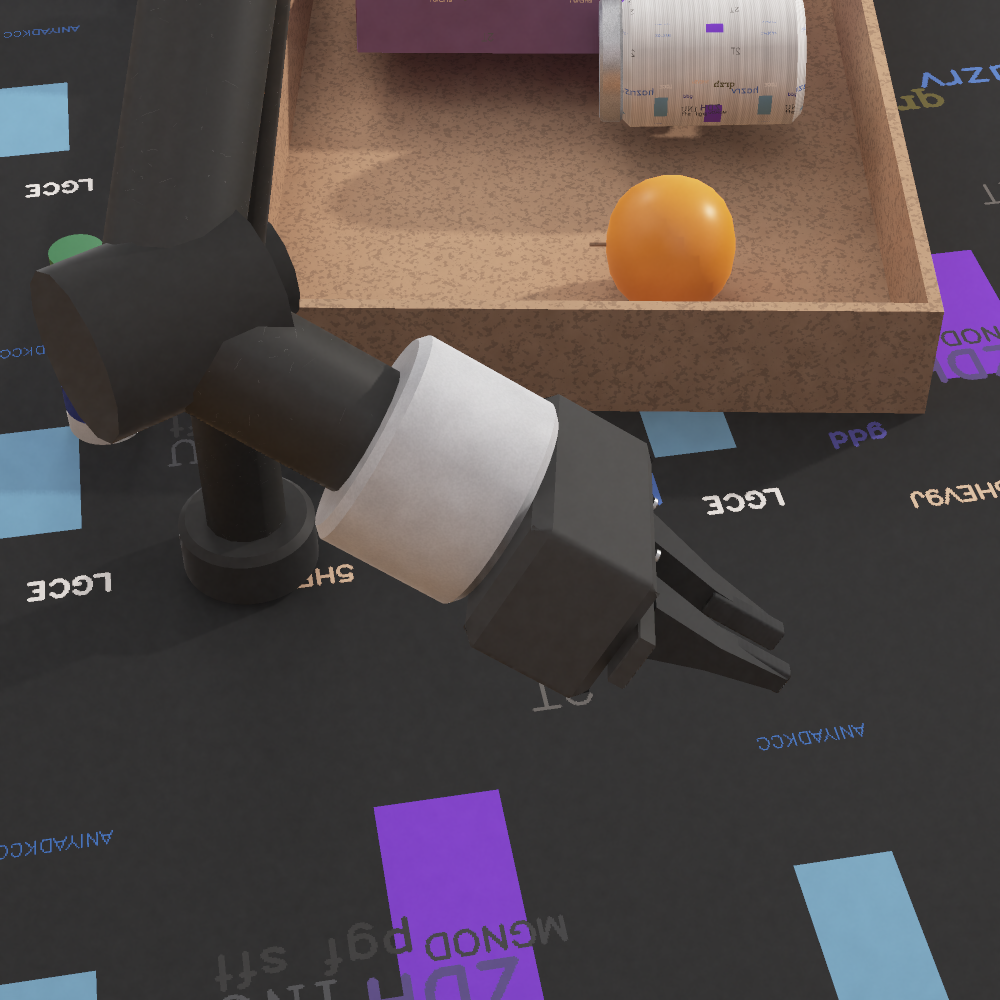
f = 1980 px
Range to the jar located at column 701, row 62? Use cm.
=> 125.2cm
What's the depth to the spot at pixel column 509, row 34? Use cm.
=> 133.2cm
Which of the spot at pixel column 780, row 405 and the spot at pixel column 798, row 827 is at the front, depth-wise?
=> The spot at pixel column 798, row 827
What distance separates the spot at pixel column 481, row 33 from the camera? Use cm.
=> 133.2cm
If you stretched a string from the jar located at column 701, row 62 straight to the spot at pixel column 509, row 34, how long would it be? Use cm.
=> 14.9cm
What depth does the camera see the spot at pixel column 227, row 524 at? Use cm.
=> 101.6cm
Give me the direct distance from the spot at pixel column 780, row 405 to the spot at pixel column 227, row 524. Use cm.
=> 33.4cm
